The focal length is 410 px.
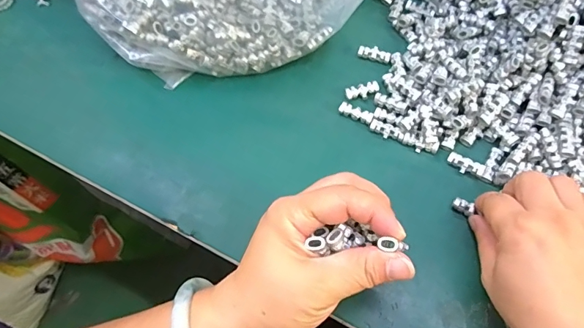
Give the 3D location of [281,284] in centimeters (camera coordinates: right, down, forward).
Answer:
(-0.5, 6.3, 22.2)

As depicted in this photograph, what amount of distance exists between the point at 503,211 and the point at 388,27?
219 mm

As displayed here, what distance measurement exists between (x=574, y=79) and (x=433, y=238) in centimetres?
17.7

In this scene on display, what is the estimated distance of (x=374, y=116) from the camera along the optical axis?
1.141 feet

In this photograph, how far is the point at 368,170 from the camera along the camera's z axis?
335 mm

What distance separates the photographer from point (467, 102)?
1.060 feet

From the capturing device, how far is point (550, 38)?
31.2cm

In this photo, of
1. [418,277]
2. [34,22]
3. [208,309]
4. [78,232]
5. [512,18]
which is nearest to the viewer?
[208,309]

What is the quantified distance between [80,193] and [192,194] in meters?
0.504

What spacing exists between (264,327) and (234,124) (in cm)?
19.1

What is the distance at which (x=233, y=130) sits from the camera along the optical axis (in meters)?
0.365

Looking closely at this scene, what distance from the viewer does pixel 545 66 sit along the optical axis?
31.9 cm

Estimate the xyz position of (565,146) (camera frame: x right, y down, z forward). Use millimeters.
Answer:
(212, -13, 298)

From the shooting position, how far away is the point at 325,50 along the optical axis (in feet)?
1.282

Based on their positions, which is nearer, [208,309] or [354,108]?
[208,309]

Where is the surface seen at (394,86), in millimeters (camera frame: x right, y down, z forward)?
(91, -68, 356)

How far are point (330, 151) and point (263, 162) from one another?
5.6 centimetres

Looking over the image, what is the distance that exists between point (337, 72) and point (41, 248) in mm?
732

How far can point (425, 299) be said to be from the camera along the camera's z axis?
29.0 cm

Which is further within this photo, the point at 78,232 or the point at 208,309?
the point at 78,232

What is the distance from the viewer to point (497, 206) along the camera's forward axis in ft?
0.848

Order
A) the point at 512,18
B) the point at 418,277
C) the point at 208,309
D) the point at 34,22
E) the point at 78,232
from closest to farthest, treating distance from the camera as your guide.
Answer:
1. the point at 208,309
2. the point at 418,277
3. the point at 512,18
4. the point at 34,22
5. the point at 78,232

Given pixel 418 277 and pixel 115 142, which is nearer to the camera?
pixel 418 277
